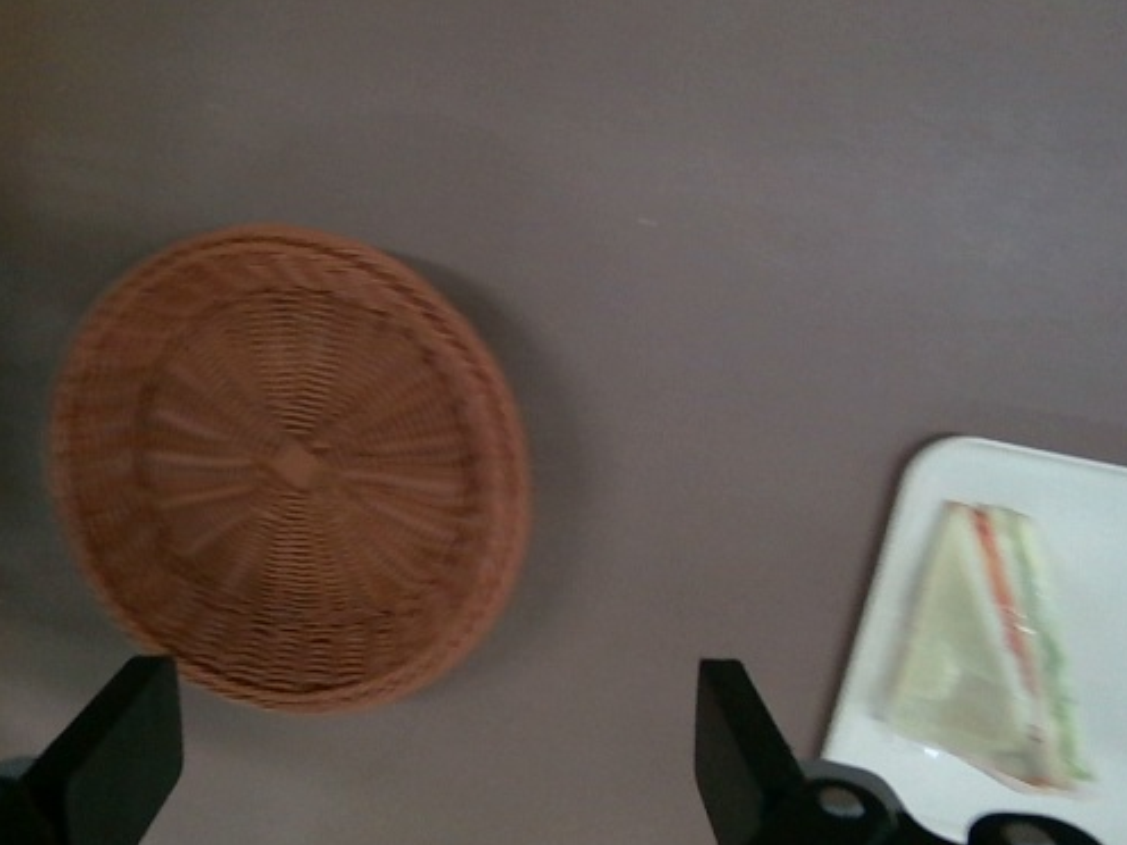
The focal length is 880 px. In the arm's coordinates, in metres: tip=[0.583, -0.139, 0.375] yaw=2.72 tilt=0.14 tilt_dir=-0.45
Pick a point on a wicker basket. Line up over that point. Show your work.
Wicker basket: at (289, 473)
Going straight down, the gripper lands at: (576, 376)
Offset right in the image ≈ -0.177 m
Offset up in the image ≈ -0.061 m
Image right, in the arm's axes = (cos(yaw), sin(yaw)) = (cos(2.72), sin(2.72)) = (-0.912, 0.409)
Image up, in the arm's axes = (-sin(yaw), cos(yaw)) = (-0.409, -0.912)
Move = offset right × image right + offset up × image up = -0.177 × (-0.912, 0.409) + (-0.061) × (-0.409, -0.912) = (0.186, -0.017) m
New position = tip + move = (0.583, -0.139) + (0.186, -0.017) = (0.769, -0.156) m
Distance to move = √(0.186² + (-0.017)²) = 0.187 m
Lined up already (within 0.02 m)? 0.187 ≥ 0.02, so no
